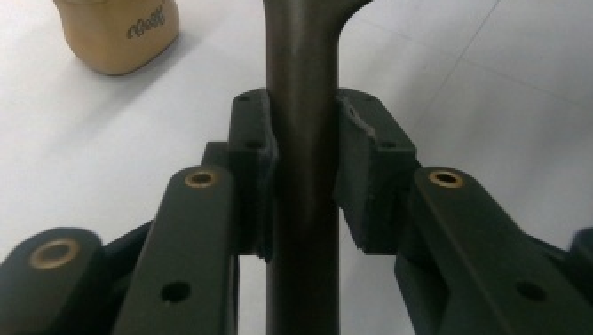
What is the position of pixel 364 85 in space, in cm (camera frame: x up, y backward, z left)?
(5.8, -27.6, -4.9)

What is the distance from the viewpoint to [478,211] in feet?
0.237

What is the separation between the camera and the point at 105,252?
0.213 ft

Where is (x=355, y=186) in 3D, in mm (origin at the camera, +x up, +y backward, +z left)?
(-5, -94, -14)

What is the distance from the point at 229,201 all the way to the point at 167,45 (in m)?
0.254

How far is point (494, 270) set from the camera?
0.059m

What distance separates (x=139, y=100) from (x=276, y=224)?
20.3 cm

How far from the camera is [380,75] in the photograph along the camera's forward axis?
0.283 meters

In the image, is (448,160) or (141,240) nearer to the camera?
(141,240)

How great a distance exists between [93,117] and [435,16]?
0.916 feet

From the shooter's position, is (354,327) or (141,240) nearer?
(141,240)

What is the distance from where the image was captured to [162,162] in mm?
238

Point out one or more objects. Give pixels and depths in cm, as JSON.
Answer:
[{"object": "cup", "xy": [110, 7], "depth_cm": 23.7}]

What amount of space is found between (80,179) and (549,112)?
309 millimetres

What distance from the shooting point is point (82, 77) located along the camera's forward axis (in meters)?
0.279

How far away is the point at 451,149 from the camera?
0.812 feet

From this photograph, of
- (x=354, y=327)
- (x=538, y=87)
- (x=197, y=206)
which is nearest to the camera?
(x=197, y=206)

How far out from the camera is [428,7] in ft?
1.077
